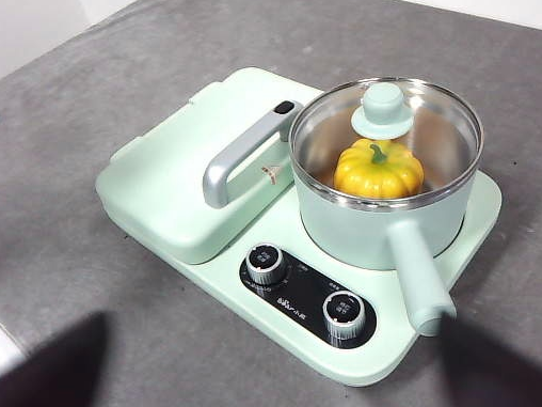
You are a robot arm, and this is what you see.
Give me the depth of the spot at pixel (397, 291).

Roughly 406 millimetres.

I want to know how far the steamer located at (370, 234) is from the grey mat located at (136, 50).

634 millimetres

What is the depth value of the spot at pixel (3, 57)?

Depth: 1411 millimetres.

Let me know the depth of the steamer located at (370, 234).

Maybe 386 millimetres.

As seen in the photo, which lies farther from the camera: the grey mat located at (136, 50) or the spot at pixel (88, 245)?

The grey mat located at (136, 50) is further away.

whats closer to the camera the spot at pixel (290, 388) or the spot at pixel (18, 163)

The spot at pixel (290, 388) is closer to the camera.

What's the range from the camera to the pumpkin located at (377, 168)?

It's roughly 433 millimetres from the lens.

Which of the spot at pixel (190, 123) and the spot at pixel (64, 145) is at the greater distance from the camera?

I'd go with the spot at pixel (64, 145).

